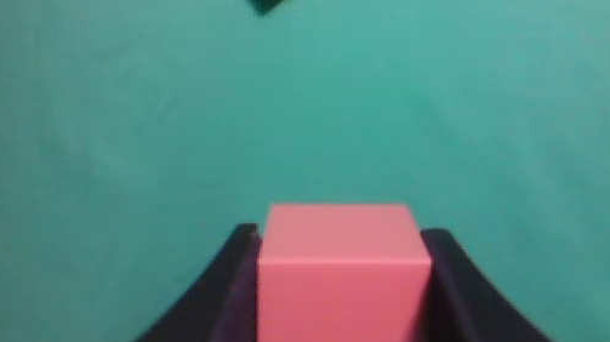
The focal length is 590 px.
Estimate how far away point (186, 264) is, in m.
0.317
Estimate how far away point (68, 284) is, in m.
0.332
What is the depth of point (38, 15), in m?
0.343
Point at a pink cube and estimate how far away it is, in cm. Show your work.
Position in the image: (343, 268)
Endpoints: (258, 306), (423, 306)
Size in pixels = 423 - 258 = 165 px
Actual size ≈ 2.9 cm
Distance from the camera = focal length * actual size / size in pixels = 590 * 2.9 / 165 = 10.4 cm
